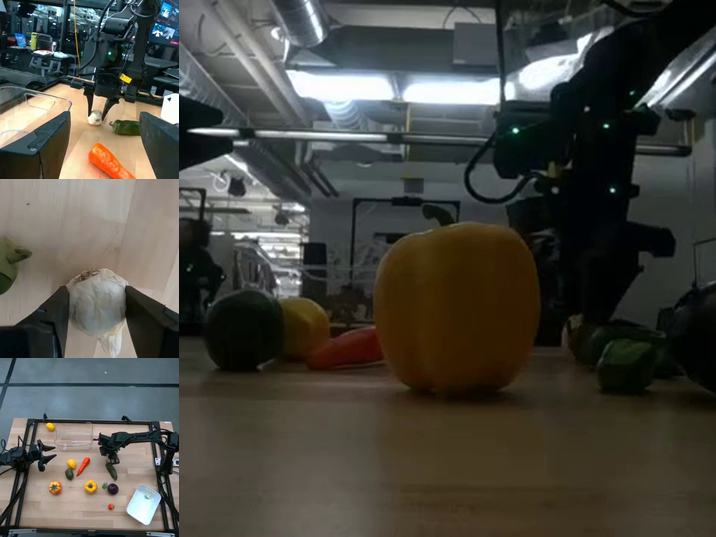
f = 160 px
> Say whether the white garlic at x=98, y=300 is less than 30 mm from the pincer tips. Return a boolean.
true
